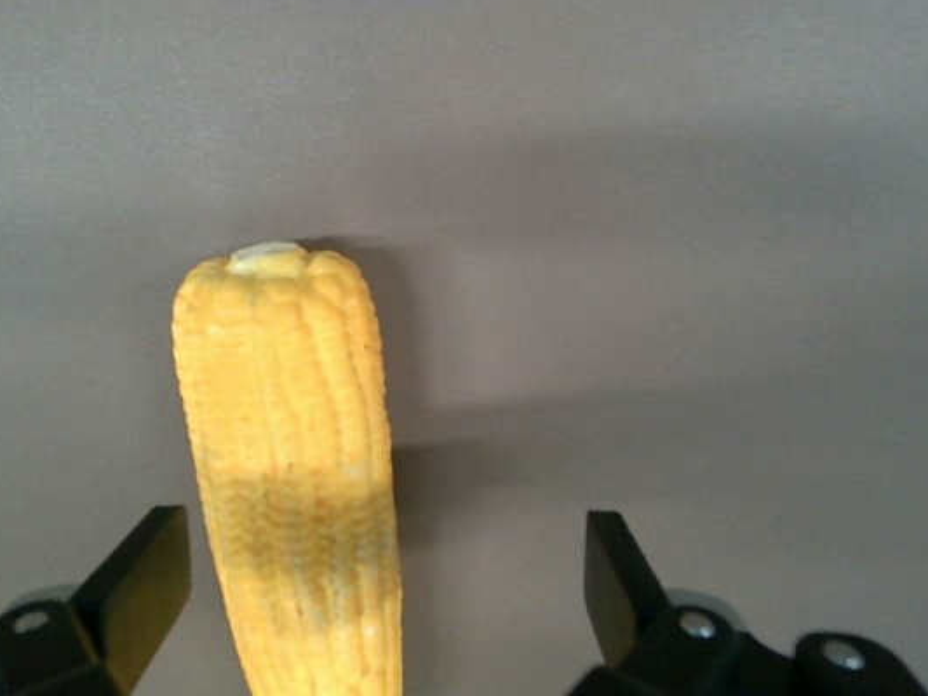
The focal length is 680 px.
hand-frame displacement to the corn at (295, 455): left: 2cm / up: 2cm / back: 1cm
